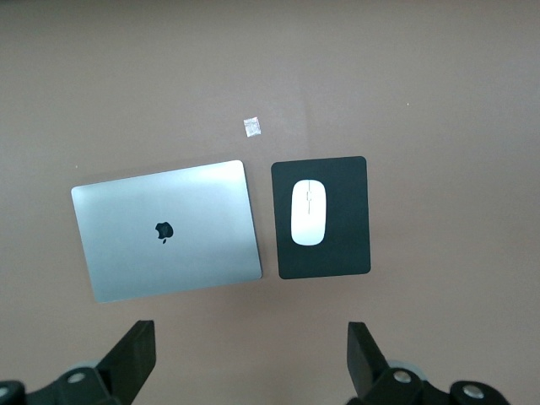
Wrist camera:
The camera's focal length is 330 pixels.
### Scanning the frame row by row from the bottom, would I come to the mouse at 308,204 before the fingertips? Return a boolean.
false

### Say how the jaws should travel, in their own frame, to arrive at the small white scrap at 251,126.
left 1.0 in; up 6.4 in; forward 16.0 in

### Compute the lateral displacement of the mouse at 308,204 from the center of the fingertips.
right 2.8 in

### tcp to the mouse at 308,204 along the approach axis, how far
16.0 in

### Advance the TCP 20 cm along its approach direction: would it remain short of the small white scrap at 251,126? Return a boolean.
true

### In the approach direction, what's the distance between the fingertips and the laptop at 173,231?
15.8 in

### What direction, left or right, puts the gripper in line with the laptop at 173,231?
left

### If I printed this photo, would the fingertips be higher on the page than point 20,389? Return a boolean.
true

